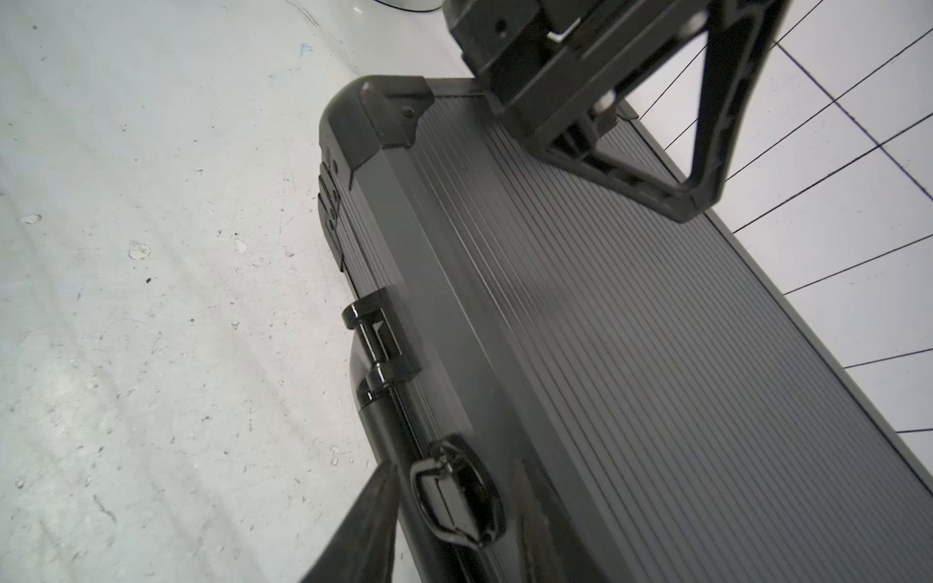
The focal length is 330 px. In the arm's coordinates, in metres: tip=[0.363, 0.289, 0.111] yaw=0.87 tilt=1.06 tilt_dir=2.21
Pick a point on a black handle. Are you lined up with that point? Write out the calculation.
Black handle: pixel (385, 419)
Where the gripper would land, going straight down: (474, 480)
Gap right in the image ~ -0.016 m
Gap up in the image ~ 0.026 m
Image right, in the arm's axes = (cos(yaw), sin(yaw)) = (cos(0.87), sin(0.87)) = (0.645, 0.764)
Image up, in the arm's axes = (-sin(yaw), cos(yaw)) = (-0.764, 0.645)
Move = gap right * image right + gap up * image up = -0.016 * (0.645, 0.764) + 0.026 * (-0.764, 0.645) = (-0.030, 0.005) m
Goal = tip + move = (0.363, 0.289) + (-0.030, 0.005) = (0.333, 0.294) m
Length of the move = sqrt((-0.030)**2 + 0.005**2) = 0.030 m
Lined up (within 0.02 m)? 0.030 >= 0.02, so no
